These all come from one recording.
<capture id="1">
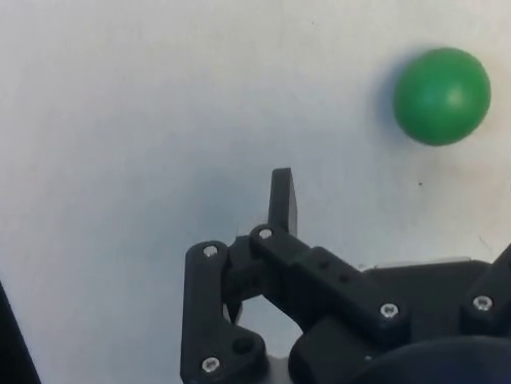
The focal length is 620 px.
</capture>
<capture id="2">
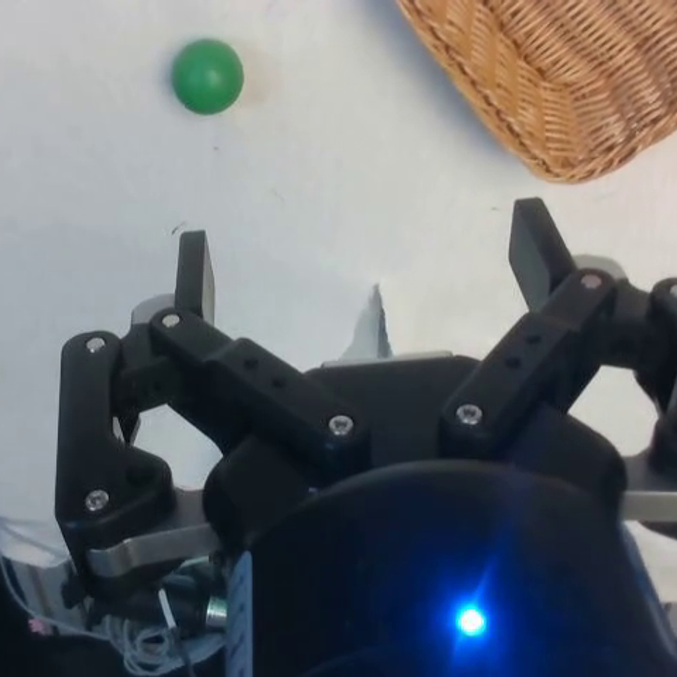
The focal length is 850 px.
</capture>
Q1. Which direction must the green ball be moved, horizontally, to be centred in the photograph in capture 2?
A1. right

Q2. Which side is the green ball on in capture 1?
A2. right

